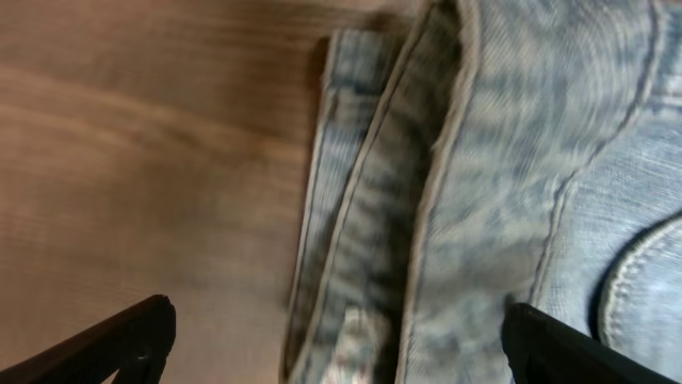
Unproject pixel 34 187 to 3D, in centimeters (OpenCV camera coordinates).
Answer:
(-12.7, -0.3, 14.2)

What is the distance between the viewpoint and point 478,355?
172 mm

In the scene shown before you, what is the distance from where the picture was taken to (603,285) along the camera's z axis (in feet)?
0.531

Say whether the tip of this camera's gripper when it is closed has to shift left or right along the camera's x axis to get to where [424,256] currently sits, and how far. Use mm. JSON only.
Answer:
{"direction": "right", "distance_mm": 37}

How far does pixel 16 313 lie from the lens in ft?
0.525

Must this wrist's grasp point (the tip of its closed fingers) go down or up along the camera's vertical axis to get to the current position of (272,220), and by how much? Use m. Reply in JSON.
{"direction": "up", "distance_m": 0.022}

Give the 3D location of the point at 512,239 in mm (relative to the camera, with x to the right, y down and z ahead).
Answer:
(75, 20, 154)

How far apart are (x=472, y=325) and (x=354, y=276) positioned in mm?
64

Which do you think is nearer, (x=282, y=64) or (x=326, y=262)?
(x=282, y=64)

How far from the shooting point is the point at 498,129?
13.9 centimetres

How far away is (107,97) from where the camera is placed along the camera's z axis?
0.432ft

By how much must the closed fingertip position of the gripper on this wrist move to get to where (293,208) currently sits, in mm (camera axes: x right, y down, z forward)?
(-20, -27, 52)

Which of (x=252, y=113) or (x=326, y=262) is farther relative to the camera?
(x=326, y=262)

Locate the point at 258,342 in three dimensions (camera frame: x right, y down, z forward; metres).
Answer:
(-0.041, 0.073, 0.168)

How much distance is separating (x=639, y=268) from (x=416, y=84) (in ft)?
0.449

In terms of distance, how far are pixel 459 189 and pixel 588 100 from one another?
0.060 meters

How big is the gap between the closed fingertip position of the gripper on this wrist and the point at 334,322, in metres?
0.075

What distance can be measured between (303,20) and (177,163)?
0.075 m

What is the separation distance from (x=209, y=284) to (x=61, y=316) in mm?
74

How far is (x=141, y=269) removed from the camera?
6.08 inches

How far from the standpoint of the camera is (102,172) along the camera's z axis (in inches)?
5.53

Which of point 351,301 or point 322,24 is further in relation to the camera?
point 351,301

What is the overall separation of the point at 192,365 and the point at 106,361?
11.9 cm

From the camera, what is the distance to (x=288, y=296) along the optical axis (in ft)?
0.525

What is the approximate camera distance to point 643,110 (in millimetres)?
137
